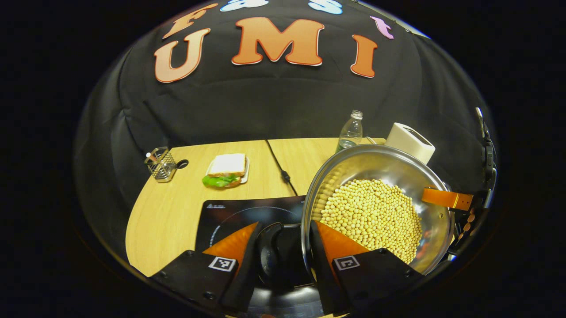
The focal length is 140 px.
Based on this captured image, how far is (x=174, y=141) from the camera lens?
59.9 cm

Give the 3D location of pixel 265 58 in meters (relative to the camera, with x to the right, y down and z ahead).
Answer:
(-0.068, -0.463, 0.416)

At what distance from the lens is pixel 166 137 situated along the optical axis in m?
0.57

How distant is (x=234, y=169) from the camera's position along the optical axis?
1.240 ft

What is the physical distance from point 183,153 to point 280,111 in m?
0.48

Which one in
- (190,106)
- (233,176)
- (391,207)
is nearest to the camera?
(391,207)

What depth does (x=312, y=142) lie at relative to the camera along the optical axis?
57.5 centimetres

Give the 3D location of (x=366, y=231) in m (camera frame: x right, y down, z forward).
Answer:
(0.113, 0.105, 0.142)

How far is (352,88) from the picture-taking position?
1.770 ft

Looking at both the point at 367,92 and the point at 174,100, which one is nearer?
the point at 174,100

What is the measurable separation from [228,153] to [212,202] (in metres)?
0.29

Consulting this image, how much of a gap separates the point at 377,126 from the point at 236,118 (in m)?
0.80

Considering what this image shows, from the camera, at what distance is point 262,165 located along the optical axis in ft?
1.52

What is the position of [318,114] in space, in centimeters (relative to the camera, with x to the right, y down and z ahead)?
(17.1, -25.8, 62.6)

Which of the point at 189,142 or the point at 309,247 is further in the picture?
the point at 189,142

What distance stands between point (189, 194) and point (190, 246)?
0.596 feet

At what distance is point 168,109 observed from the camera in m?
0.48

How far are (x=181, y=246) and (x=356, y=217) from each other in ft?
1.18

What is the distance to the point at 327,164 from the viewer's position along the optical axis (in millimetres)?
162

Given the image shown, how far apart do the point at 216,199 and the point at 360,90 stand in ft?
2.63

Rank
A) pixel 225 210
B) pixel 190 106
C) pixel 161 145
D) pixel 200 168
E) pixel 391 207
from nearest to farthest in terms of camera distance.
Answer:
pixel 391 207, pixel 225 210, pixel 200 168, pixel 190 106, pixel 161 145

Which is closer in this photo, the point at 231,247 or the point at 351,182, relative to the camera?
the point at 231,247

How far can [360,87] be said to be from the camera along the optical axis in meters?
0.53
